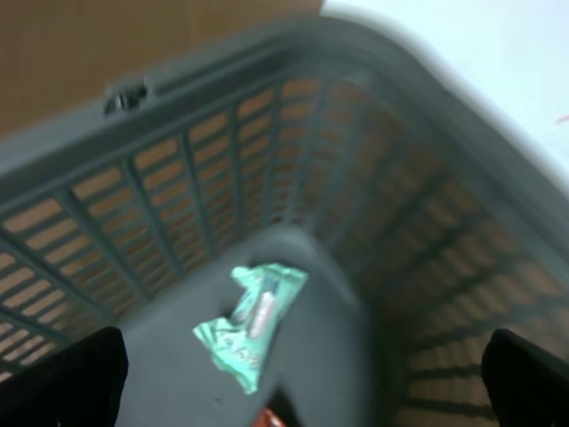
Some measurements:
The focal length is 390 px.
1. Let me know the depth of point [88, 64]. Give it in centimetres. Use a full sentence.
Looking through the camera, point [88, 64] is about 39.3 centimetres away.
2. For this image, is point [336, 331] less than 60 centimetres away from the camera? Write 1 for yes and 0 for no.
1
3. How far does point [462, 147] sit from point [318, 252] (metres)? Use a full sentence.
From point [318, 252] to point [462, 147] it is 0.241 metres.
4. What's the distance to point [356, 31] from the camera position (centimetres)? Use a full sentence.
The range from the camera to point [356, 31] is 23.7 centimetres.
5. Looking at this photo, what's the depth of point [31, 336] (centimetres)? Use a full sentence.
Point [31, 336] lies at roughly 29.6 centimetres from the camera.
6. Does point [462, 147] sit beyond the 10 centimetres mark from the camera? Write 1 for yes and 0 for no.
1
